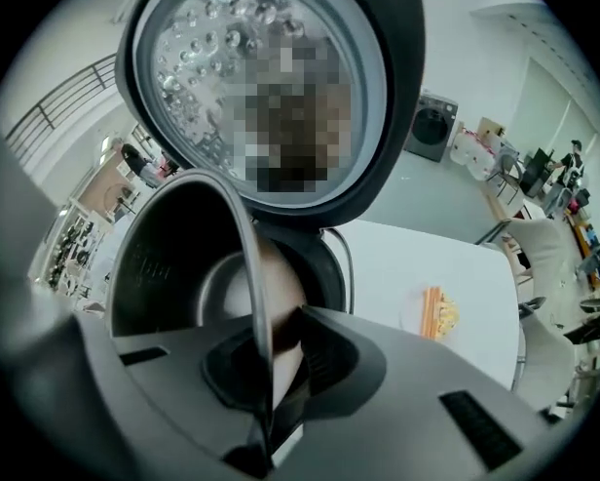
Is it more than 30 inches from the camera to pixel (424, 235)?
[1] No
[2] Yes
1
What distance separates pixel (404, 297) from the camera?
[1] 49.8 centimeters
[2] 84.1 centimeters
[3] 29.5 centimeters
3
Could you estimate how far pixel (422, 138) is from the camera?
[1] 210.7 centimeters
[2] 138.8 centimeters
2
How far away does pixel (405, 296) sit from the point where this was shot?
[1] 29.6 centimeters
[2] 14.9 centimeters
1
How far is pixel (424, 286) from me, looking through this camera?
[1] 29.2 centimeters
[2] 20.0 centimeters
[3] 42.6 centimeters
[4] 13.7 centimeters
1
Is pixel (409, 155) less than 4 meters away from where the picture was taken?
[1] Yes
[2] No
1
